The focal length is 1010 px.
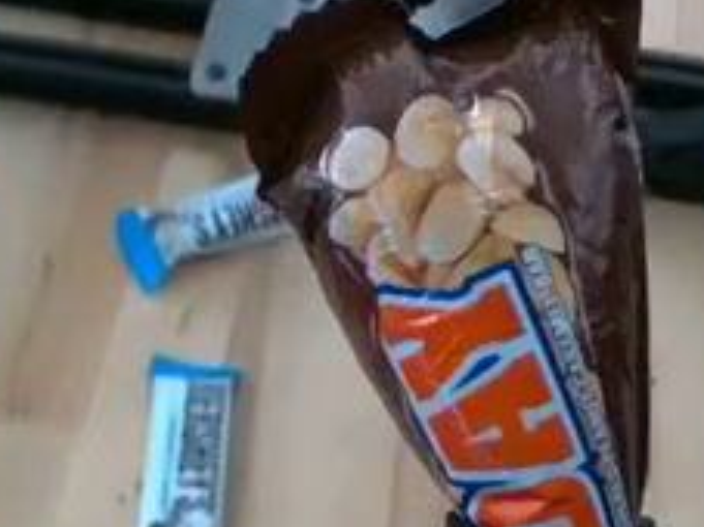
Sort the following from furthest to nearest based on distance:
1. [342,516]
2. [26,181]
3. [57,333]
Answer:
[26,181], [57,333], [342,516]

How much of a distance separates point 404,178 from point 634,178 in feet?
0.07

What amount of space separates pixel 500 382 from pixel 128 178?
0.38 m

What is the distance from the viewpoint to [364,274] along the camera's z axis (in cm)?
9.0

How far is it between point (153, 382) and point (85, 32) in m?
0.19

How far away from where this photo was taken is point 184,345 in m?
0.40

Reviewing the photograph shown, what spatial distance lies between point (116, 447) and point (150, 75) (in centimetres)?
16.8

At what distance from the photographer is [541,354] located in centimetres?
8.6

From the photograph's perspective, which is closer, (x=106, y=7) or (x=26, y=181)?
(x=26, y=181)

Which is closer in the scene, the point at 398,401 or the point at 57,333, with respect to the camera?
the point at 398,401

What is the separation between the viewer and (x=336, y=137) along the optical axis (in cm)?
9.4

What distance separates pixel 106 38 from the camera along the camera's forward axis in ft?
1.61

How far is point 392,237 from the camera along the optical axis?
0.294 feet

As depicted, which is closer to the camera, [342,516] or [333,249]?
[333,249]

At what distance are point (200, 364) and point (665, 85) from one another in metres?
0.25

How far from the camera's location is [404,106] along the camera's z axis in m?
0.09

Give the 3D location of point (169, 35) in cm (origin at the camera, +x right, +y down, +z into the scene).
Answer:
(-8.3, -10.4, 49.3)

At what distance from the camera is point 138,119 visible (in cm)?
46.6

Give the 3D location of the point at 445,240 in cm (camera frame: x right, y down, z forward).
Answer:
(0.8, -0.2, 8.8)

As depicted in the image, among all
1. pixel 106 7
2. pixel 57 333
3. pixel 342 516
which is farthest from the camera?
pixel 106 7

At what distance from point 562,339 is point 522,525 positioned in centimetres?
1.7

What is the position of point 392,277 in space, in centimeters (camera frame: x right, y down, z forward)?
(0.4, 0.1, 8.9)

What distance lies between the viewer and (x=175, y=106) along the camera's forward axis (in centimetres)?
45.9
